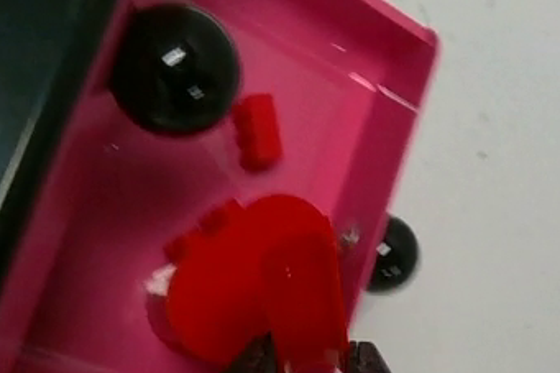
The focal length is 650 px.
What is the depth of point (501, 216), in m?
0.36
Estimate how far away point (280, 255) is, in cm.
13.4
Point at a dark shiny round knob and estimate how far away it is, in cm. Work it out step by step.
Pixel: (176, 71)
Edge pixels: (157, 132), (198, 11)
Apparent span = sqrt((198 - 157)^2 + (132 - 11)^2) = 128 px
Physical span ≈ 2.9 cm
Depth = focal length * physical span / apparent span = 650 * 2.9 / 128 = 14.7 cm
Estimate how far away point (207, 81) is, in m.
0.15
